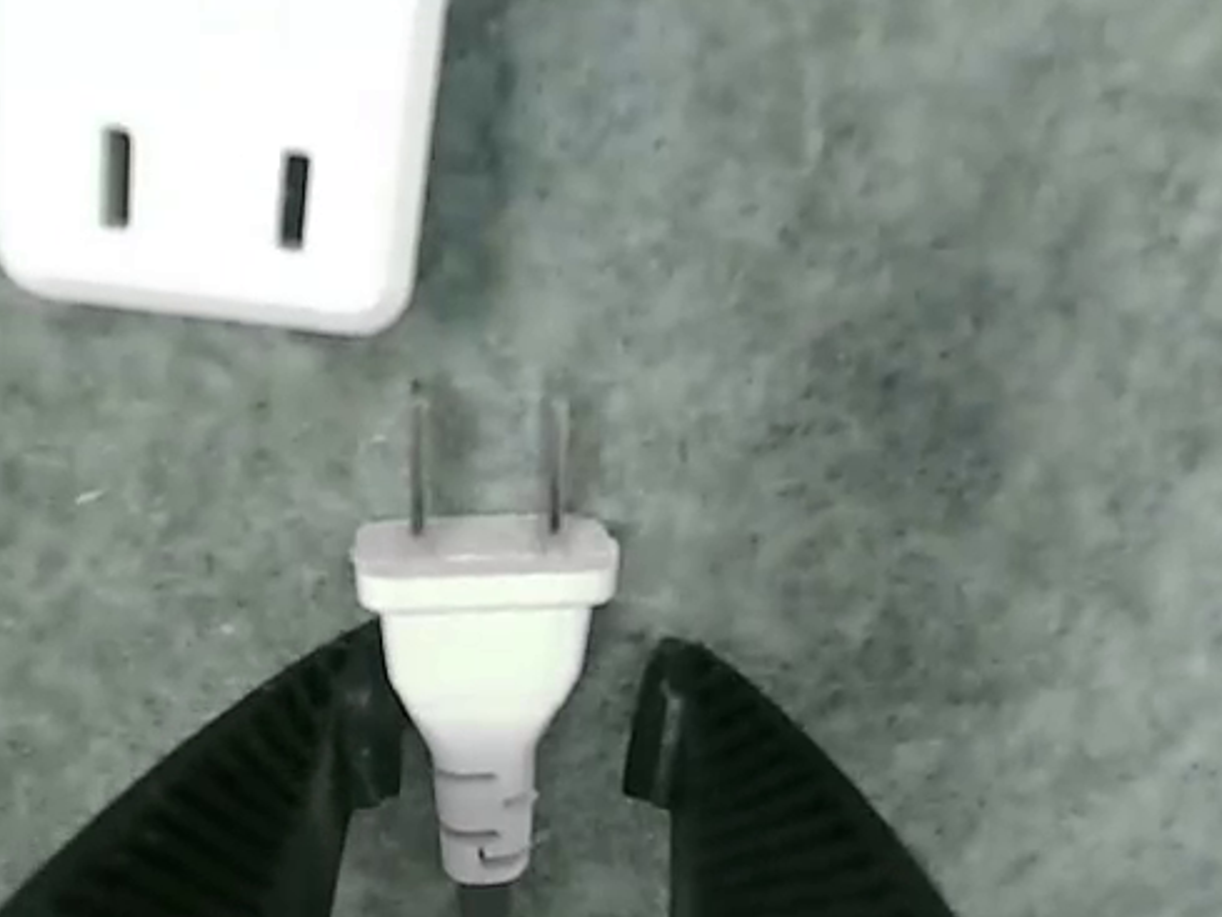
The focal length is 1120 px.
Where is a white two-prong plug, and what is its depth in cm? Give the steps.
Location: (483, 600)
Endpoints: (361, 597), (580, 666)
Size in pixels = √((580 − 361)² + (666 − 597)²) = 230 px
Physical size ≈ 2.3 cm
Depth = focal length × physical size / size in pixels = 1120 × 2.3 / 230 = 11.2 cm
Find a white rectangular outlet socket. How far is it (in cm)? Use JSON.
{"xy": [216, 58], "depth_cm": 7.8}
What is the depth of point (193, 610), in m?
0.112
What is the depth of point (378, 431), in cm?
10.7
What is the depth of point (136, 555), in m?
0.109
